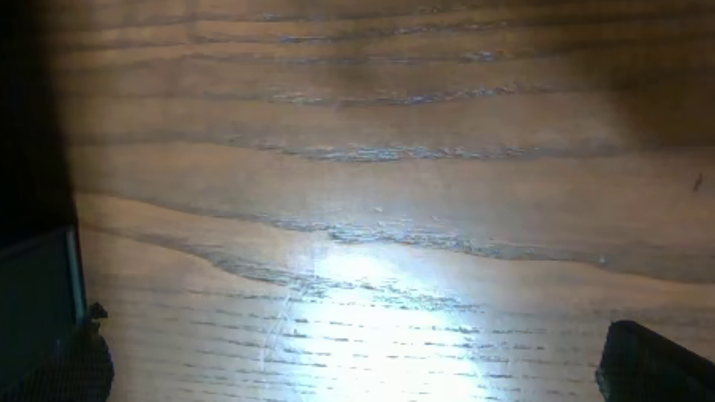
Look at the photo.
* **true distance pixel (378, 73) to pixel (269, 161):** 4.5 cm.
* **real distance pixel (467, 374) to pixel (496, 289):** 3.1 cm.
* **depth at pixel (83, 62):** 17.4 cm.
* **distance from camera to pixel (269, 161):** 16.6 cm.
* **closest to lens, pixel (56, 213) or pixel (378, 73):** Pixel (378, 73).
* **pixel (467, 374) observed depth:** 16.8 cm.
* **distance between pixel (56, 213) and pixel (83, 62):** 5.9 cm.
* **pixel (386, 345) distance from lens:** 17.3 cm.
